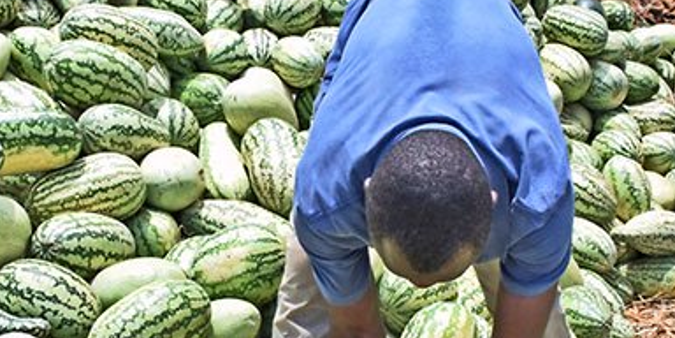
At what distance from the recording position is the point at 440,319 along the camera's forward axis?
338 cm

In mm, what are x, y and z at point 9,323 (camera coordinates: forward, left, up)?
(3054, 1006, -472)

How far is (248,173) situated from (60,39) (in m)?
1.08

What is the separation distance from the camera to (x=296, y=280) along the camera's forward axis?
306 centimetres

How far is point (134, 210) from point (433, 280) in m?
2.02

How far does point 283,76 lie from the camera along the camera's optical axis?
15.8 feet

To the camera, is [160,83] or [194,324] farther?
[160,83]

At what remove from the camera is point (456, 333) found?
3.35 m

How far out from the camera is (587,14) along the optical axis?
19.1ft

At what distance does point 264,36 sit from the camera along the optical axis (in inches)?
197

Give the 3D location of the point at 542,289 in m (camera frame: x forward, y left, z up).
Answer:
(2.33, -0.47, -0.28)

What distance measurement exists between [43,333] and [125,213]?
71cm

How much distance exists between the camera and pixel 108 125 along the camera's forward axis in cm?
397

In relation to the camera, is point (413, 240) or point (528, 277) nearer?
point (413, 240)

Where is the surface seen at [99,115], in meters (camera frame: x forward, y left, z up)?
(4.01, 0.95, 0.21)

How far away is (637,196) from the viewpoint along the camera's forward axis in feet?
16.4

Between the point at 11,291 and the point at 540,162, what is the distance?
1850 millimetres

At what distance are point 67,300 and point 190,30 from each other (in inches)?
72.6

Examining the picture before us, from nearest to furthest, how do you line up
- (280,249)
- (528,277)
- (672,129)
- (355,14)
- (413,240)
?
(413,240) → (528,277) → (355,14) → (280,249) → (672,129)

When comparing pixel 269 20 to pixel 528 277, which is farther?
pixel 269 20

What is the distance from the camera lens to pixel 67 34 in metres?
4.46

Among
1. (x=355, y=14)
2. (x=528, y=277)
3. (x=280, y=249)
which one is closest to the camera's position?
(x=528, y=277)

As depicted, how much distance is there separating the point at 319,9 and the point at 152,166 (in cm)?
172
